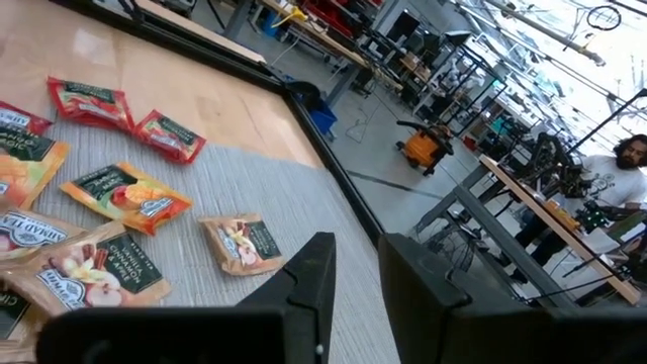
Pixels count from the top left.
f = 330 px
> To bring the red strawberry packet at <93, 105> and the gripper together by moving only the red strawberry packet at <93, 105>, which way should it go in the camera view: right or left?
right
> In the picture, is moving to the orange-red packet at <32, 155> from the centre a move towards or away from the left edge?
towards
